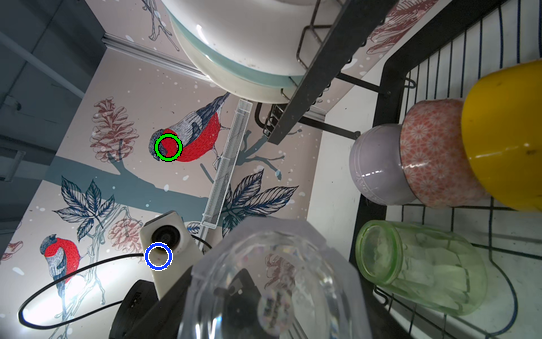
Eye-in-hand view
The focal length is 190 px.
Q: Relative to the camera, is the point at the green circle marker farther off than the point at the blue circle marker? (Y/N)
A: Y
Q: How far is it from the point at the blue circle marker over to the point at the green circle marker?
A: ~683 mm
